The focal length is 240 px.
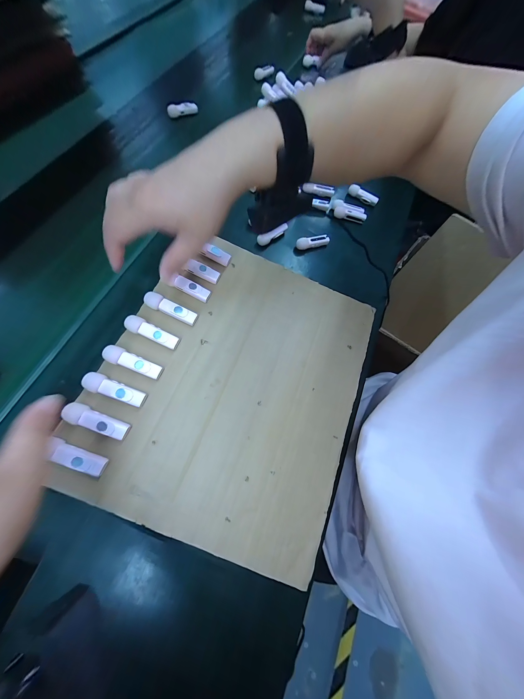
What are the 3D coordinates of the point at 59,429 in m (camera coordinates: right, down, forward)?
(-0.202, 0.080, 0.234)

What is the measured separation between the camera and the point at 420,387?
219mm

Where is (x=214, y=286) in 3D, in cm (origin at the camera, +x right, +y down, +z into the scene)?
(-6.5, -8.5, 32.1)

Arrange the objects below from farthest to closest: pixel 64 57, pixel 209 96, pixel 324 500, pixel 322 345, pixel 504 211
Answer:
pixel 209 96, pixel 64 57, pixel 322 345, pixel 324 500, pixel 504 211

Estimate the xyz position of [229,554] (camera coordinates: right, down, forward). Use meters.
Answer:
(-0.032, 0.202, 0.231)

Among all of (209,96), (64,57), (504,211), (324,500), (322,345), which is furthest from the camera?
(209,96)

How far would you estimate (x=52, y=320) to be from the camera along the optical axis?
0.689m

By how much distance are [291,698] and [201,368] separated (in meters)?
1.162

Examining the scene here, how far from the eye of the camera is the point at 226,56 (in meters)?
0.798

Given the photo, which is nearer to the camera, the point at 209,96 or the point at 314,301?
the point at 314,301

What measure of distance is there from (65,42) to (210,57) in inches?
21.22

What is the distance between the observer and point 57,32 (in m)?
0.486

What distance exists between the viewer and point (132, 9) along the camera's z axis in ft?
3.149

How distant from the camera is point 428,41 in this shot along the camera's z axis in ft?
1.810

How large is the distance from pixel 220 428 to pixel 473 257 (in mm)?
704

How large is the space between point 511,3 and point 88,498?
0.937 metres

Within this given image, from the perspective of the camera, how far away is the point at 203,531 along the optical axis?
23.3 centimetres

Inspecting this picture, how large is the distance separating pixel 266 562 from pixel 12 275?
0.852 metres

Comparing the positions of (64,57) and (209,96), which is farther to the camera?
(209,96)

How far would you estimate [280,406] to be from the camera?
0.942 feet

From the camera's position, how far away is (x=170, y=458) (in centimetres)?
25.0

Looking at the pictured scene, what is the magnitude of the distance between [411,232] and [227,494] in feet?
2.716
